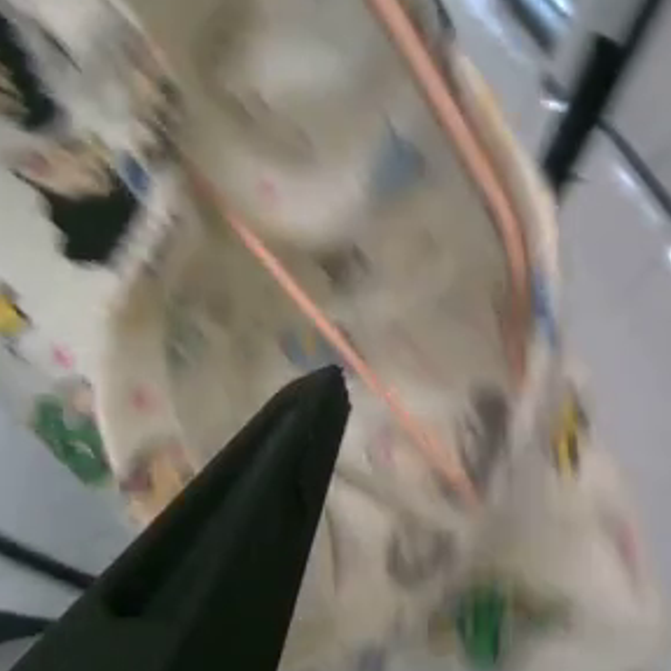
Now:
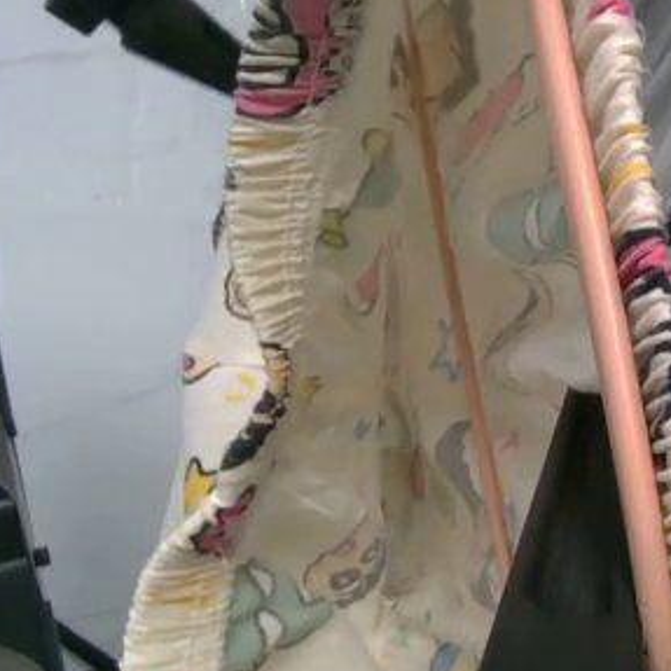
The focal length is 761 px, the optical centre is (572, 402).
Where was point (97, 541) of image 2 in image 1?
[58, 469]
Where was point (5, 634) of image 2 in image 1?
out of view
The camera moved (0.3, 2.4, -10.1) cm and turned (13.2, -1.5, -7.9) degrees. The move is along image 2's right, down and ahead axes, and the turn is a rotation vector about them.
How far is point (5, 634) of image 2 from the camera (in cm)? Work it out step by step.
Match in image 1: out of view, so can't triangulate
Depth by eye ≈ 35.4 cm
